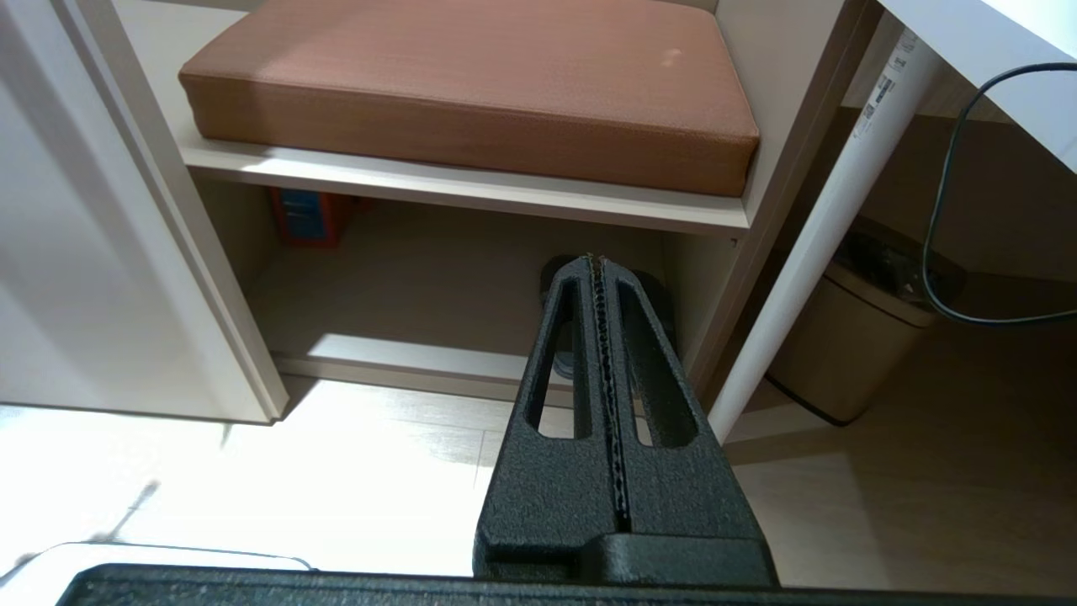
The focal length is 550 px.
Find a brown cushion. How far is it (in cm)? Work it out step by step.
Location: (472, 76)
Edges: (207, 44), (749, 105)
Apparent span = √((749 − 207)² + (105 − 44)²) = 545 px
Physical span ≈ 67.8 cm
Depth = focal length × physical span ÷ apparent span = 550 × 67.8 ÷ 545 = 68.4 cm
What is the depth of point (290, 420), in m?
0.904
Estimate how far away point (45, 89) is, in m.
0.500
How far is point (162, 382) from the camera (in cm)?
82.1
